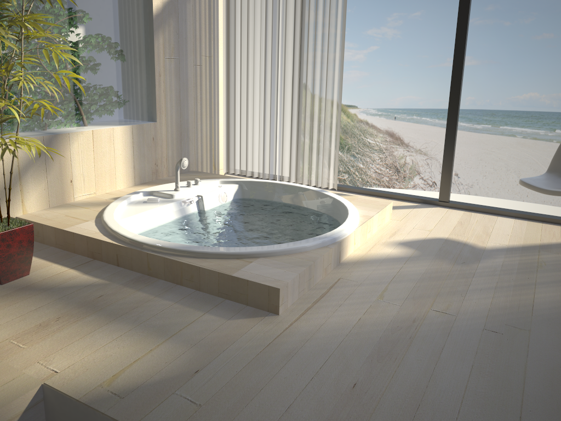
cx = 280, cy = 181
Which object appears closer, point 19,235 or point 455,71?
point 19,235

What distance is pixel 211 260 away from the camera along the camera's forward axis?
2341 mm

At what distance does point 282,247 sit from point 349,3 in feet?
38.7

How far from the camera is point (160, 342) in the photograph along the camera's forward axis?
1.86 meters

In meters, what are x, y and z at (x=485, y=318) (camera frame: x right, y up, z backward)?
(0.89, -0.59, -2.11)

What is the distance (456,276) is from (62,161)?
2491 mm

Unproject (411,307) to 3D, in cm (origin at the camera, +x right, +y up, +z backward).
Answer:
(59, -57, -218)

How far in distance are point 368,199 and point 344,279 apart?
1.15 meters

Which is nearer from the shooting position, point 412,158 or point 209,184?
point 209,184

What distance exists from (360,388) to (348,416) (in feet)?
0.48

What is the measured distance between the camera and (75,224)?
2.80 metres

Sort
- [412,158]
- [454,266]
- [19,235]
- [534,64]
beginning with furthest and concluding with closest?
[412,158] > [534,64] > [454,266] > [19,235]

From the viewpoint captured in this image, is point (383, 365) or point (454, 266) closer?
point (383, 365)

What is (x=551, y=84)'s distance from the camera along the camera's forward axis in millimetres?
12163

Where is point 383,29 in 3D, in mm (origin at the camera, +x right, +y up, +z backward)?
(2774, 4090, -13099)

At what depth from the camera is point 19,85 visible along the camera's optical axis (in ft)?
6.67

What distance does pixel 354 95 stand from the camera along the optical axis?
532 inches

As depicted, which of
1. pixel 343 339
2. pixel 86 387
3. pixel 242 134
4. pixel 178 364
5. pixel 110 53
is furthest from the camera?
pixel 242 134

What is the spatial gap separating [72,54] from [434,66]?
11611 mm

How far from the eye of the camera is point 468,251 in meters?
2.89

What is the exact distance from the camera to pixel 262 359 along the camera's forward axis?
1771 millimetres

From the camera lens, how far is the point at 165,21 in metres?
3.79

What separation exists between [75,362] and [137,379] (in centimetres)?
26
